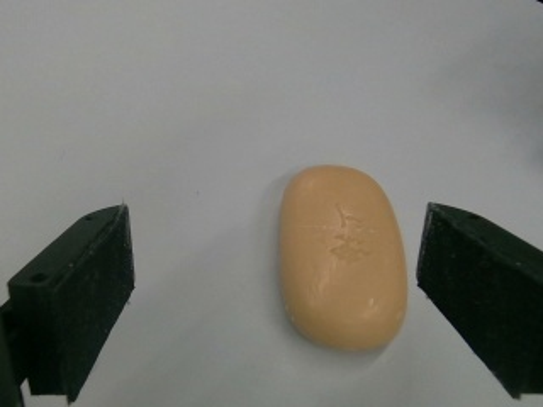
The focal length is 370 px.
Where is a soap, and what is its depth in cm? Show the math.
Position in the image: (343, 275)
Edge pixels: (280, 258), (403, 258)
Size in pixels = 403 - 280 = 123 px
True size ≈ 5.4 cm
Distance from the camera = focal length * true size / size in pixels = 370 * 5.4 / 123 = 16.2 cm
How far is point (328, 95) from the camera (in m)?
0.248
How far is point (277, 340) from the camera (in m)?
0.162
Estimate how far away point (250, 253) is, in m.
0.183
